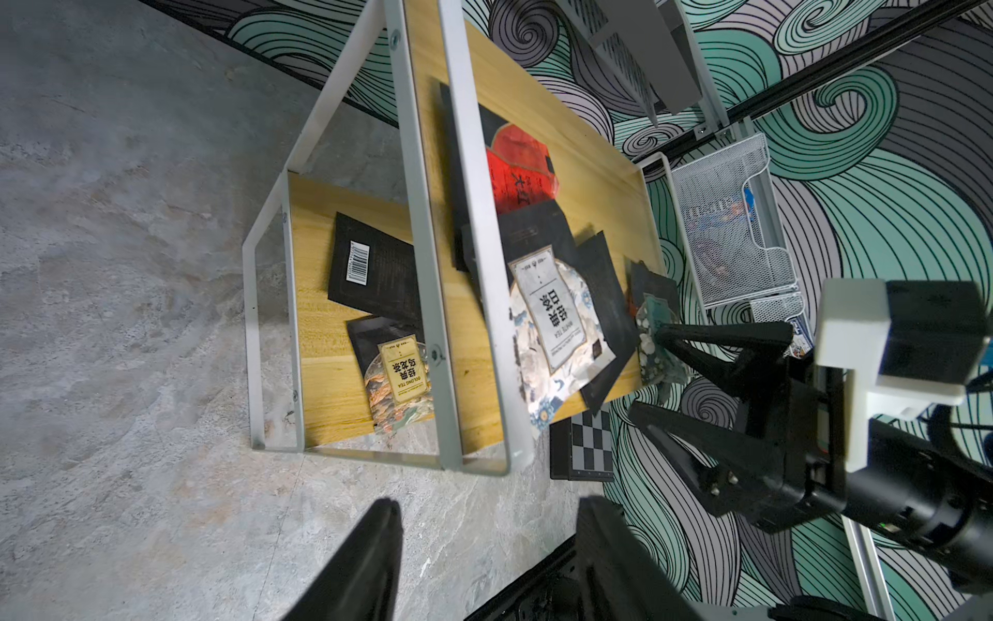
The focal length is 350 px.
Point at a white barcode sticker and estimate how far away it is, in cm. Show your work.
Position in the image: (357, 272)
Edges: (355, 283), (360, 243)
Span in pixels = sqrt((360 - 355)**2 + (283 - 243)**2) = 40 px
Real span ~ 3.4 cm
Depth = focal length * real span / span in pixels = 350 * 3.4 / 40 = 29.8 cm
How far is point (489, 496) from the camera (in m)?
0.552
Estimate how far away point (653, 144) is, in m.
0.787
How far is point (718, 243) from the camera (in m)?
0.669
